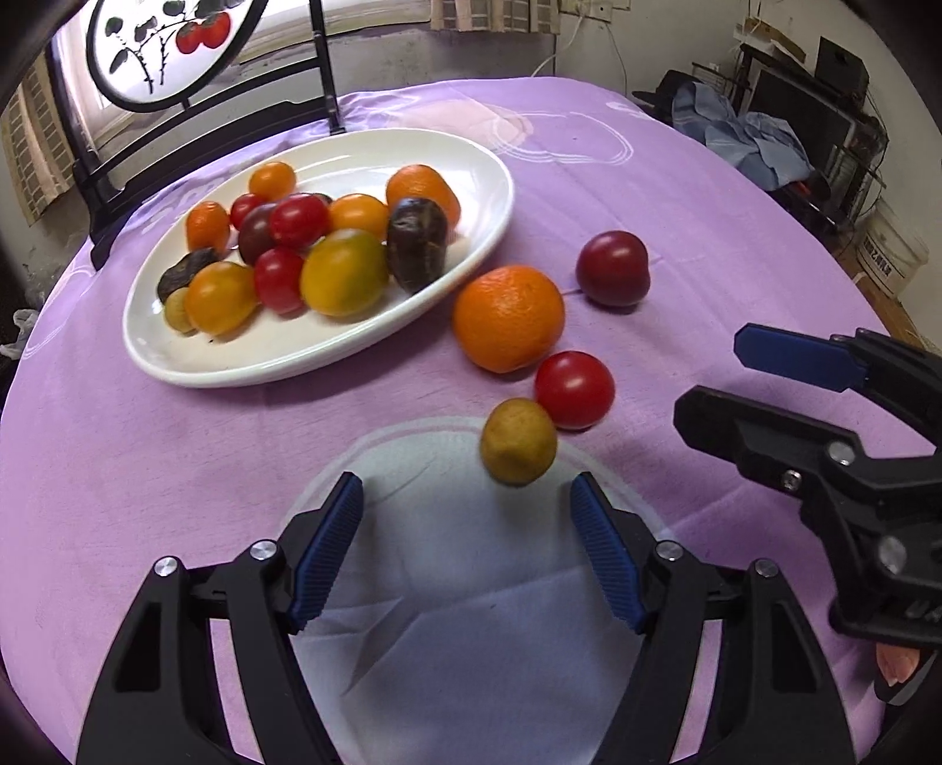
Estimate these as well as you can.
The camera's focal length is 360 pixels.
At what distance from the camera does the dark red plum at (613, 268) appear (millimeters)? 152 millimeters.
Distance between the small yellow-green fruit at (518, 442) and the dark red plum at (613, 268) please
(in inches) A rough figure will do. 4 inches.
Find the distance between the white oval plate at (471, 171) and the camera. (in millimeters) 211 millimeters.
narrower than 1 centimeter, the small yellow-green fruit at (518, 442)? No.
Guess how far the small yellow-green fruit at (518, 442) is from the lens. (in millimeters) 114 millimeters.
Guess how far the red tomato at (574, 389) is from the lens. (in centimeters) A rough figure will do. 12 centimeters.
